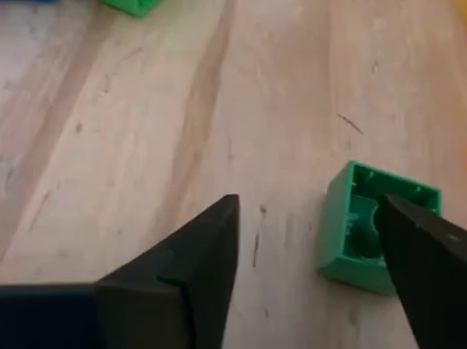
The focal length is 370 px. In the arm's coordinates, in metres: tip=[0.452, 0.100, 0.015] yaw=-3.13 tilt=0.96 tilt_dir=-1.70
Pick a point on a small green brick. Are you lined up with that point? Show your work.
Small green brick: at (377, 223)
Going straight down, the gripper lands at: (296, 228)
Error right in the picture ≈ 0.018 m
Error up in the picture ≈ -0.006 m
Picture right, in the arm's axes = (cos(yaw), sin(yaw)) = (cos(-3.13), sin(-3.13)) = (-1.000, -0.012)
Picture up, in the arm's axes = (-sin(yaw), cos(yaw)) = (0.012, -1.000)
Move = error right × picture right + error up × picture up = 0.018 × (-1.000, -0.012) + (-0.006) × (0.012, -1.000) = (-0.018, 0.006) m
New position = tip + move = (0.452, 0.100) + (-0.018, 0.006) = (0.434, 0.106) m
Length of the move = √((-0.018)² + 0.006²) = 0.019 m
Lined up (within 0.02 m)? 0.019 < 0.02, so yes
